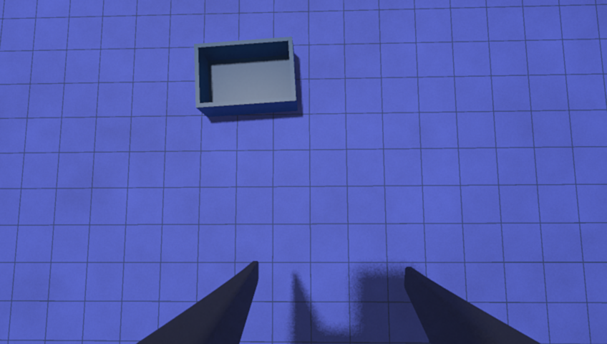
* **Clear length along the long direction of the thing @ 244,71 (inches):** 2.4
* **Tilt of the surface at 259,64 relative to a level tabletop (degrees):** 0
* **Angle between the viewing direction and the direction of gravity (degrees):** 6
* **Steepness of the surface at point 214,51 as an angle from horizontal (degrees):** 90
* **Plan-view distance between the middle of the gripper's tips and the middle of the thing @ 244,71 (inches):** 5.1
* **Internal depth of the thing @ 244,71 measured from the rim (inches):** 0.8
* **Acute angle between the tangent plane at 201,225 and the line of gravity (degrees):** 90
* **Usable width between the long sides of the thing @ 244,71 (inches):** 1.5
